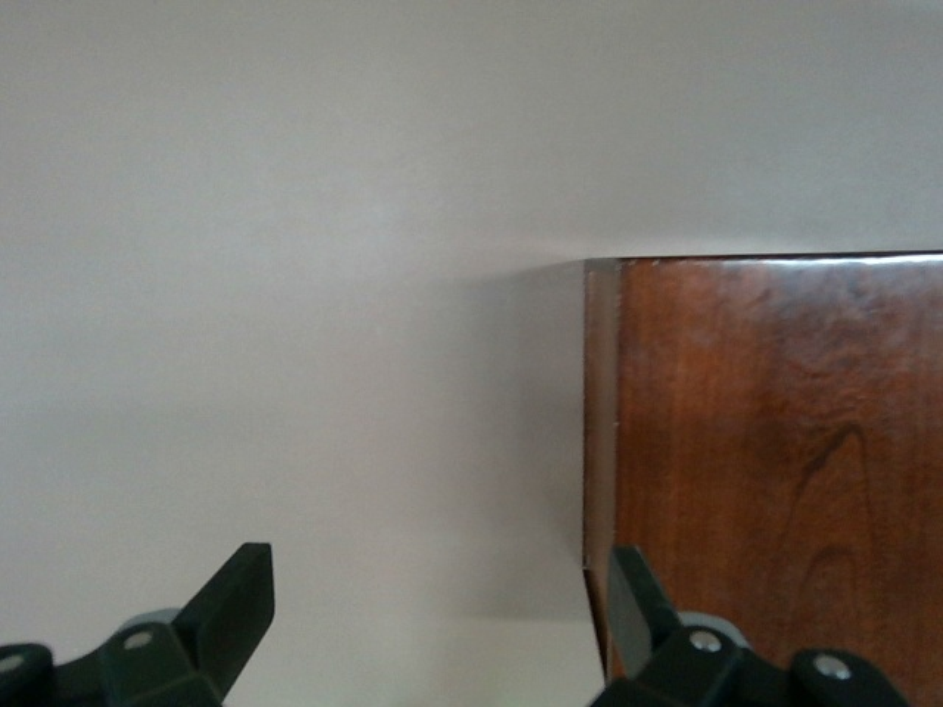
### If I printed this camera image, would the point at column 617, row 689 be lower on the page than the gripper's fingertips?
yes

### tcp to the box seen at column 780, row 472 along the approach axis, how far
22.4 cm

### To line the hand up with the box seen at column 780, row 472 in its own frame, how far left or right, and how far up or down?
right 21.9 cm and down 3.5 cm

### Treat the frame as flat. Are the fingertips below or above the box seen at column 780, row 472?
below

